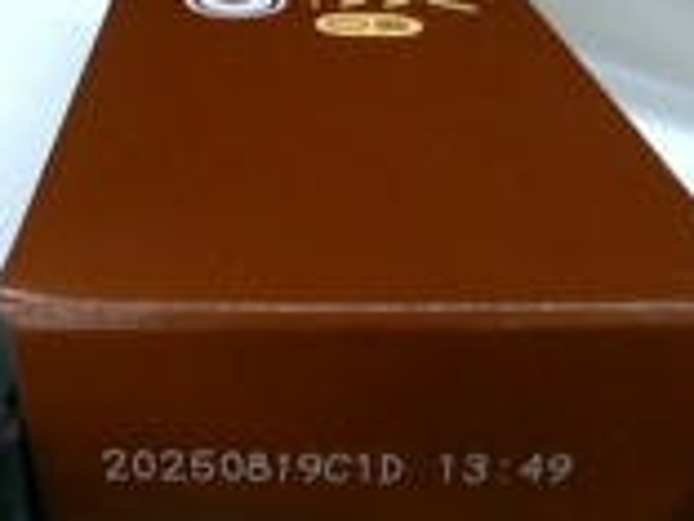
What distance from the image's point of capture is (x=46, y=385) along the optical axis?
0.227 ft

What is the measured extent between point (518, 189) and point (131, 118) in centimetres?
3.7

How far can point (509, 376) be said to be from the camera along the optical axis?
72 millimetres

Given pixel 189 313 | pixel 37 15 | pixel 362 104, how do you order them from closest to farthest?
pixel 189 313 → pixel 362 104 → pixel 37 15

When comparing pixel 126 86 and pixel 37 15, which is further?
pixel 37 15

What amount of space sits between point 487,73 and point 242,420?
0.052 metres

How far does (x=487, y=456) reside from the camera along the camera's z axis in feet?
0.247

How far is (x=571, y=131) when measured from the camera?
9.4cm

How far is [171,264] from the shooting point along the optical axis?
0.234ft

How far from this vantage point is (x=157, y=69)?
104mm

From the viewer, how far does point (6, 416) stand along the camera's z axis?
0.241 ft

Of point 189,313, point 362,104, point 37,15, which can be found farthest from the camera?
point 37,15

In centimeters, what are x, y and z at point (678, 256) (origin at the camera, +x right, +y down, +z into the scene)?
(2.5, 0.0, 7.7)

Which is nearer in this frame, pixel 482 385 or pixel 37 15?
pixel 482 385

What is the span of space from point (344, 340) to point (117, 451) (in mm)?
20

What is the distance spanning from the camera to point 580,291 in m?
0.072

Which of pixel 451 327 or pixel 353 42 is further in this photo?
pixel 353 42

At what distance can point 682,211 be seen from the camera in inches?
3.24

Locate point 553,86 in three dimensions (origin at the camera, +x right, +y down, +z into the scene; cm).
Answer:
(2.1, -1.8, 10.2)

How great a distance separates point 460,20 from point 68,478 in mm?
81

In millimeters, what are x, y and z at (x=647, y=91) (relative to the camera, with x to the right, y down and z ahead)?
(69, -39, 234)

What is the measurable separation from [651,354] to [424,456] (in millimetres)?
18
